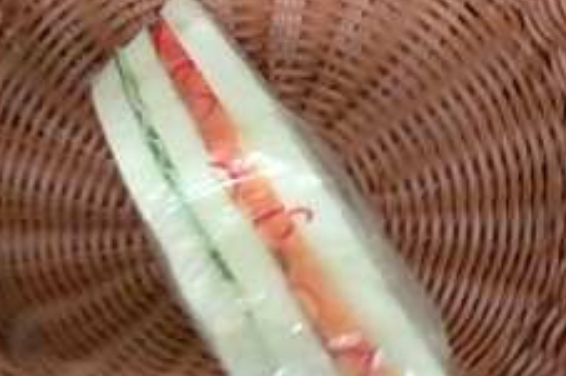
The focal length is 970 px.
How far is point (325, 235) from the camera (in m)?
0.26
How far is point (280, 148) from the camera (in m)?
0.27
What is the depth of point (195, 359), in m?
0.36
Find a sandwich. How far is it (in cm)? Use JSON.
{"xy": [268, 255], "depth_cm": 26.2}
